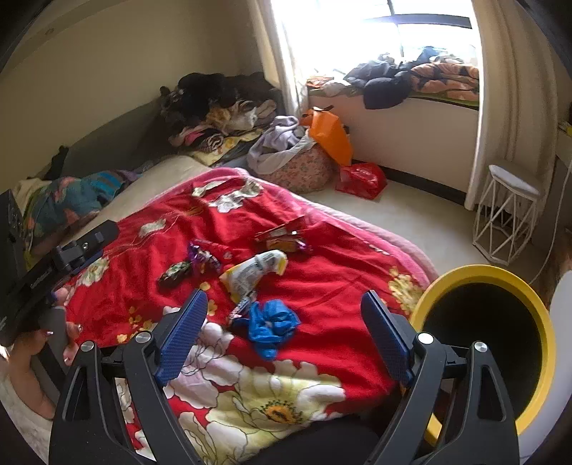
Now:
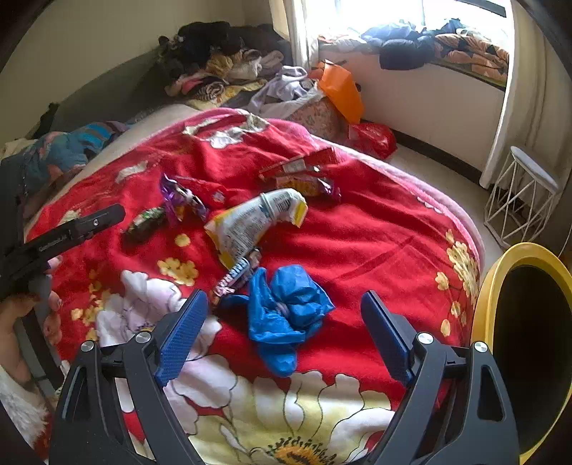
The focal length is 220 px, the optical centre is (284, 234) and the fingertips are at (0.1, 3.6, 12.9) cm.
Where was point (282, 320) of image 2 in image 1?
[268, 330]
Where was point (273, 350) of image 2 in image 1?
[263, 347]
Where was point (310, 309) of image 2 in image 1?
[284, 324]
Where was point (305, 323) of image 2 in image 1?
[282, 332]
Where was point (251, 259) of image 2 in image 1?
[250, 297]
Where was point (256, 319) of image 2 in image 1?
[253, 329]
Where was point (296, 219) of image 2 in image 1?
[279, 270]
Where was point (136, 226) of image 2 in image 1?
[169, 276]
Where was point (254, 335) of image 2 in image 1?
[251, 337]
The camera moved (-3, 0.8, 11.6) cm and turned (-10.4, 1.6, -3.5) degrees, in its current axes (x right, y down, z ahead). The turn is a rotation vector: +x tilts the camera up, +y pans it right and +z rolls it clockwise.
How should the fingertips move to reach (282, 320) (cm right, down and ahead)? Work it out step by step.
Same point in image 1: (268, 330)
Lens distortion: too large to triangulate
Depth by eye ≈ 13.8 cm
Right of the camera ≈ -0.1 cm
Down from the camera ≈ 5.6 cm
Offset = (right, down, depth) - fingertips = (-0.1, 5.6, 13.8) - (0.1, 3.6, 12.9) = (-0.2, 2.0, 0.9) cm
Between the fingers? no
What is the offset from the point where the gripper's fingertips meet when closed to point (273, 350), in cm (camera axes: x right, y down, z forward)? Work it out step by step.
Same point in image 1: (263, 347)
Lens distortion: too large to triangulate
Depth by eye ≈ 12.6 cm
Right of the camera ≈ -0.7 cm
Down from the camera ≈ 7.4 cm
Offset = (right, down, depth) - fingertips = (-0.7, 7.4, 12.6) - (0.1, 3.6, 12.9) = (-0.8, 3.8, -0.3) cm
Between the fingers? no
